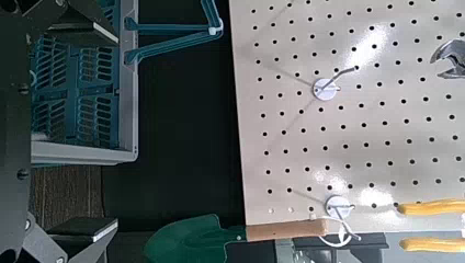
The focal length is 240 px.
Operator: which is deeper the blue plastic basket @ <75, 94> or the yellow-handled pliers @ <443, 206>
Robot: the blue plastic basket
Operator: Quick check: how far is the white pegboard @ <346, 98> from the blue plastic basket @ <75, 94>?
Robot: ~14.5 in
